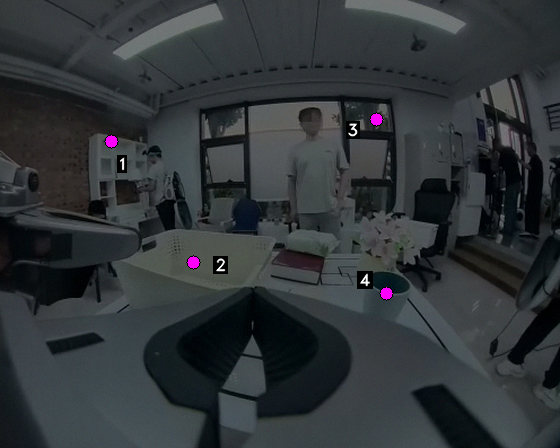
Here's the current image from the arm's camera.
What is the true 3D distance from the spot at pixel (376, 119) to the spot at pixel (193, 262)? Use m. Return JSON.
{"estimate_m": 3.4}
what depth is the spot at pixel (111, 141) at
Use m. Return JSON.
{"estimate_m": 1.6}
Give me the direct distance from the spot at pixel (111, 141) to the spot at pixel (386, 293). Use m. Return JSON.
{"estimate_m": 3.2}
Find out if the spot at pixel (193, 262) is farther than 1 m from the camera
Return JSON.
{"estimate": false}
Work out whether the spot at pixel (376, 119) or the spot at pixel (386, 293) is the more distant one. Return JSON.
{"estimate": "spot at pixel (376, 119)"}
